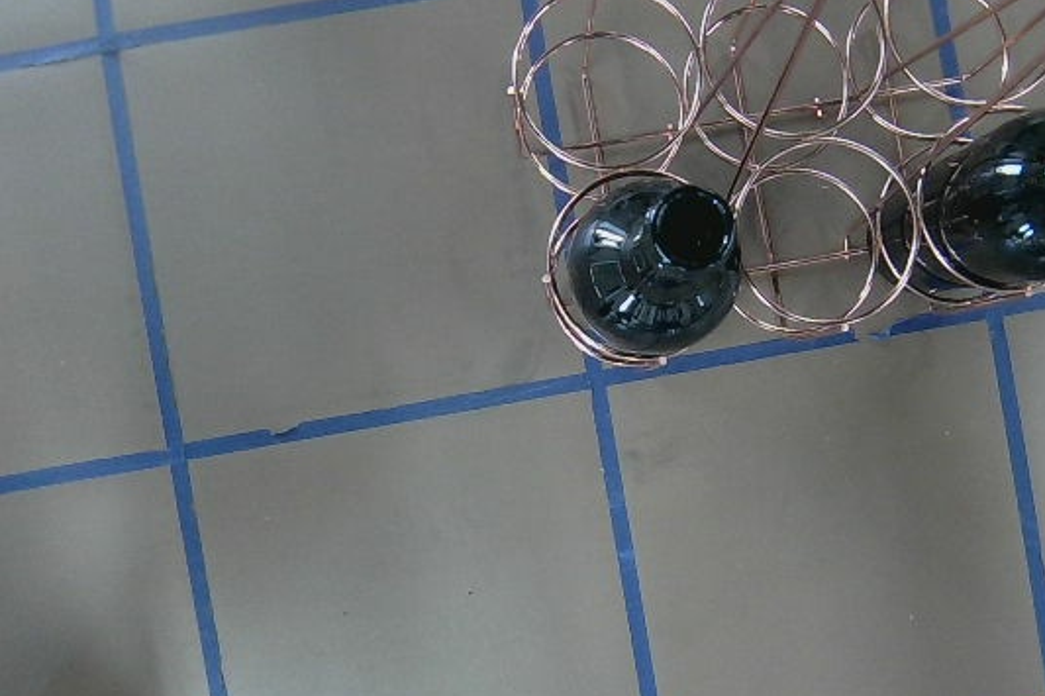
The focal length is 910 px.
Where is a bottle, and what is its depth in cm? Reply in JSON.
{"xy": [653, 259], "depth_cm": 28.0}
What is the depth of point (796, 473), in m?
0.535
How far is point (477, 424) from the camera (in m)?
0.528
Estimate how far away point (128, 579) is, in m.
0.521
